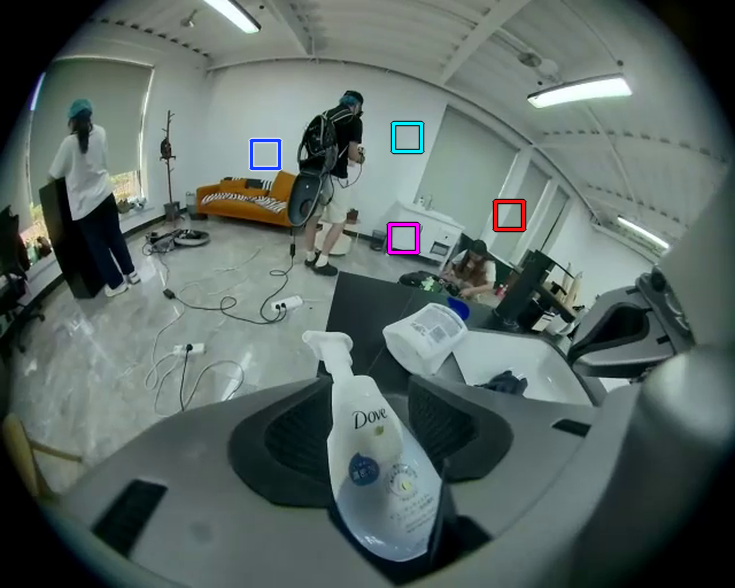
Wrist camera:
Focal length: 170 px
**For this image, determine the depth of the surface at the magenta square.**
2.50 metres

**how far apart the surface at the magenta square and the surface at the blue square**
2.60 metres

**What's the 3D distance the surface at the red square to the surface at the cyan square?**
2.42 metres

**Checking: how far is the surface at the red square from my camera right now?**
2.72 metres

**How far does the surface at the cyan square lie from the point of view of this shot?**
2.04 metres

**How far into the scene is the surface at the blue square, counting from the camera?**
2.06 metres

